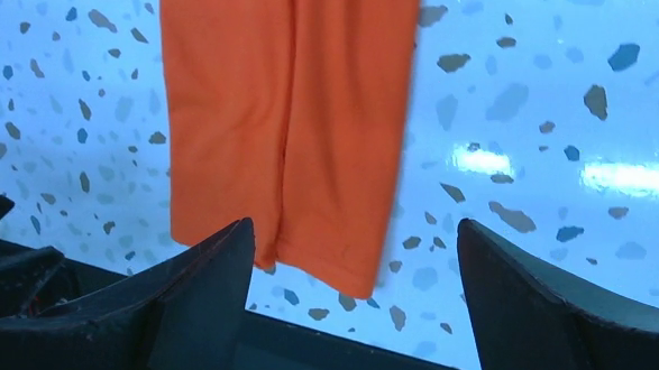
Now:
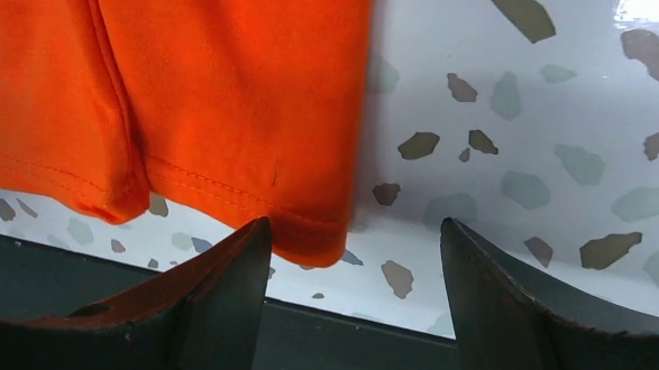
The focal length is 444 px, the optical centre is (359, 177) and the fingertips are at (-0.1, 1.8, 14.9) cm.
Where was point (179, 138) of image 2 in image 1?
[298, 229]
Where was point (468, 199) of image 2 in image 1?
[433, 270]
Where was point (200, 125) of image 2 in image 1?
[312, 223]
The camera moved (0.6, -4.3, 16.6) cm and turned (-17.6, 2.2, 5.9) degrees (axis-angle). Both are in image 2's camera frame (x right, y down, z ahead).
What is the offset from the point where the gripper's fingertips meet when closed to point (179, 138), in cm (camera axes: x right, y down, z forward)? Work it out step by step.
Same point in image 1: (298, 229)
Lens distortion: small
With the camera's turn undone = (298, 229) rotated by (17.6, -2.2, -5.9) degrees = (278, 99)
Shift in x = 278 - 179 = 99 px
Pixels from centre = 278 - 359 = -81 px
Depth = (focal length · move right - pixels from centre · move ahead) / shift = (444 · 0.6 - (-81) · 16.6) / 99 = (266.4 - (-1344.6)) / 99 = 1611 / 99 = 16.3 cm
Right of the camera = (x - centre x) · depth / focal length = (179 - 359) · 16.3 / 444 = -6.6 cm
Down from the camera = (y - centre y) · depth / focal length = (138 - 177) · 16.3 / 444 = -1.4 cm
From the fingertips = (right, down, depth) - fingertips = (-6.6, -1.4, 16.3) - (-0.1, 1.8, 14.9) = (-6.5, -3.2, 1.4) cm
Between the fingers? no
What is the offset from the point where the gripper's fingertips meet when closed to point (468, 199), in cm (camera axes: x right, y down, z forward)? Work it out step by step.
Same point in image 1: (433, 270)
Lens distortion: small
With the camera's turn undone = (433, 270) rotated by (17.6, -2.2, -5.9) degrees = (417, 125)
Shift in y = 125 - 199 = -74 px
Pixels from centre = 125 - 177 = -52 px
Depth = (focal length · move down - pixels from centre · move ahead) / shift = (444 · (-4.3) - (-52) · 16.6) / (-74) = (-1909.2 - (-863.2)) / (-74) = -1046 / (-74) = 14.1 cm
Right of the camera = (x - centre x) · depth / focal length = (468 - 359) · 14.1 / 444 = 3.5 cm
Down from the camera = (y - centre y) · depth / focal length = (199 - 177) · 14.1 / 444 = 0.7 cm
From the fingertips = (right, down, depth) - fingertips = (3.5, 0.7, 14.1) - (-0.1, 1.8, 14.9) = (3.6, -1.1, -0.8) cm
Between the fingers? maybe
